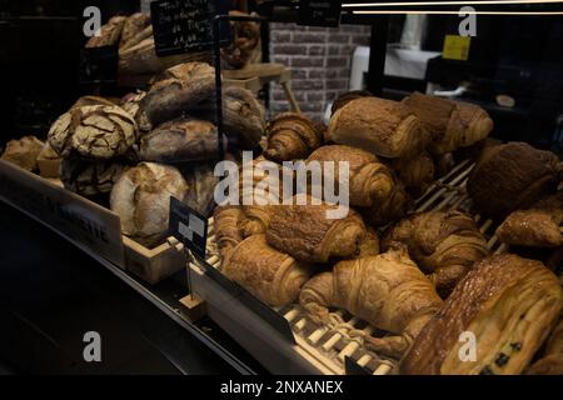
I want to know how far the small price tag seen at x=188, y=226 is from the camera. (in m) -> 0.787 metres.
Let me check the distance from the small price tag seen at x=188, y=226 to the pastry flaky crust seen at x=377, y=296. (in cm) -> 25.8 centimetres.
